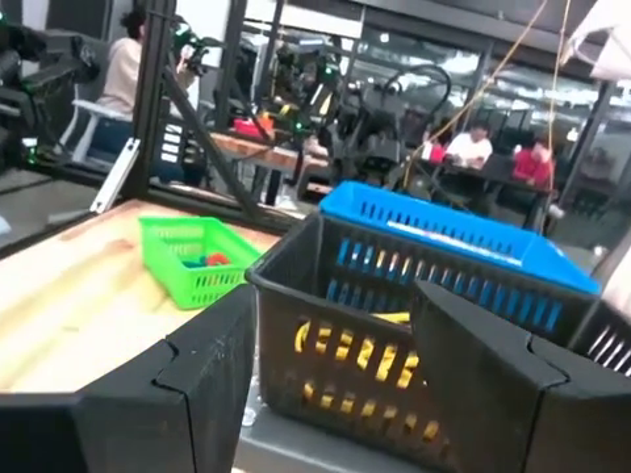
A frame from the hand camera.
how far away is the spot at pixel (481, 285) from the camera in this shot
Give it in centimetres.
22.2 cm

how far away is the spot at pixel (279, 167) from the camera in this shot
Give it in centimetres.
174.9 cm

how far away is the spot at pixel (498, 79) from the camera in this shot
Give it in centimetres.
447.1 cm

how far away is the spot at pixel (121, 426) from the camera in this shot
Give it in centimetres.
4.2 cm

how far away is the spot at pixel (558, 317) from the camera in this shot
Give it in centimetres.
21.9 cm

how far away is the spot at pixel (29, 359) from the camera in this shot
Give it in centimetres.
33.5 cm

